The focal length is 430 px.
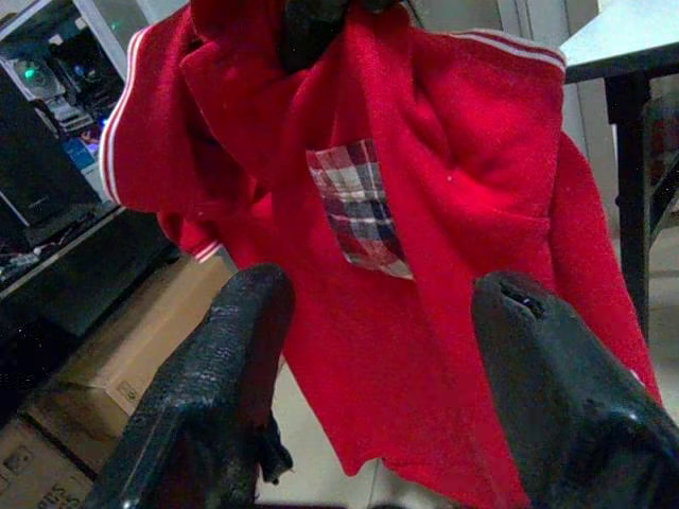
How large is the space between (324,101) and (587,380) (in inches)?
8.04

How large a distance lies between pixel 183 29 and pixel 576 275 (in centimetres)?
25.6

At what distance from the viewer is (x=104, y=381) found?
828mm

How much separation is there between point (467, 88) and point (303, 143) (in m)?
0.104

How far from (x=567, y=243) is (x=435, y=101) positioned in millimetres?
96

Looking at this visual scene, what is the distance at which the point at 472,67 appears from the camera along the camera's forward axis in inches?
7.68

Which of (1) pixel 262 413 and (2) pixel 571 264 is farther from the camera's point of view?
(2) pixel 571 264

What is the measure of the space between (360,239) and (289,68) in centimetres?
11.5

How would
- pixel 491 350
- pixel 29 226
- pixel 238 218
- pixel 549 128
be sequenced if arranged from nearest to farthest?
pixel 491 350, pixel 549 128, pixel 238 218, pixel 29 226

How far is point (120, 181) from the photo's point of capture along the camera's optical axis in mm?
281

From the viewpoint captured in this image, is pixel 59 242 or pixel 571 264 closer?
pixel 571 264

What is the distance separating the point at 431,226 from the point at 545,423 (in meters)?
0.158

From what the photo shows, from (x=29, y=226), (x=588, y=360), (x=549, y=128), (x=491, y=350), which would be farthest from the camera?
(x=29, y=226)

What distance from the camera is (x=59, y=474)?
90.7 cm

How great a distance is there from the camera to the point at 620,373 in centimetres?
6.3

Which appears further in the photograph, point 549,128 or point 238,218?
point 238,218

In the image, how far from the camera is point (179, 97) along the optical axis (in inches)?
10.37

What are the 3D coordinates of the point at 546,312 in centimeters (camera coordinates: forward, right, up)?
(7.5, 3.5, -1.0)

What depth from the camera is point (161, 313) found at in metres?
0.949

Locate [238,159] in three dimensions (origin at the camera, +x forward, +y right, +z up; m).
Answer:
(0.274, -0.067, 0.061)

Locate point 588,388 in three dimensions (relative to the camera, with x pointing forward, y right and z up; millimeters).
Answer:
(61, 35, -19)

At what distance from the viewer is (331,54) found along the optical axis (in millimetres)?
215

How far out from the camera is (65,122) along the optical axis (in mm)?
1071
